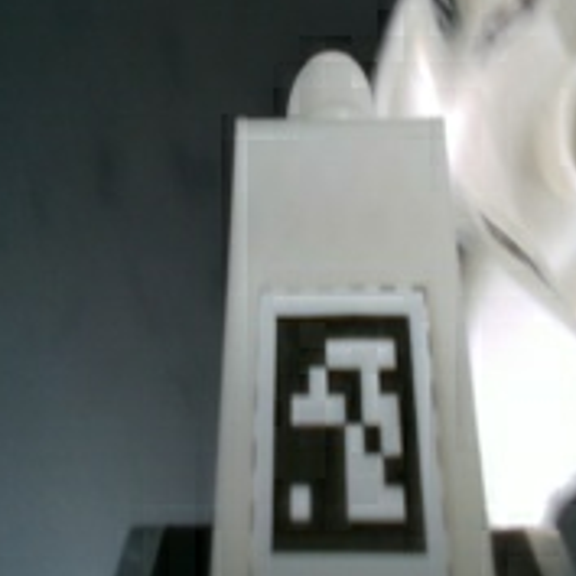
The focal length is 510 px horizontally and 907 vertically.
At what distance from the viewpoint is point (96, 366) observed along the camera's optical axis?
0.747 ft

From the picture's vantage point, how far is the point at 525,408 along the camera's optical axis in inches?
5.24

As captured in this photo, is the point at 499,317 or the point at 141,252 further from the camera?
the point at 141,252

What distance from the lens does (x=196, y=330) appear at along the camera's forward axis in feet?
0.741

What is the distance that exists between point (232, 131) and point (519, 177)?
0.395 ft

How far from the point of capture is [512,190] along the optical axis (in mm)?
212

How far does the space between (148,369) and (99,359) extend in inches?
0.83

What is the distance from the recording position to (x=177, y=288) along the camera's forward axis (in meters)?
0.225

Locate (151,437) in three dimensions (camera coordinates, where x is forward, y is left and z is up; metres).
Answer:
(0.229, 0.060, -0.037)

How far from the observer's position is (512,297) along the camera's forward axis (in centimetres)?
13.2

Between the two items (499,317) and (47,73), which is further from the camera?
(47,73)

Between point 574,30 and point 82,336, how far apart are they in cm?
21.7

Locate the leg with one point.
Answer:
(343, 340)

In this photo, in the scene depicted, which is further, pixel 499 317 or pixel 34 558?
pixel 34 558

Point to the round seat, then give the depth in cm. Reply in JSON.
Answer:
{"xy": [538, 112], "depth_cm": 21.0}

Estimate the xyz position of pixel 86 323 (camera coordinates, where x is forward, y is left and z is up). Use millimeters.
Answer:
(227, 87, -9)

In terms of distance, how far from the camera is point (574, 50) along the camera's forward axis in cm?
20.7

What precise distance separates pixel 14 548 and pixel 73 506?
0.029 m

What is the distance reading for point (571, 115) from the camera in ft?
0.667
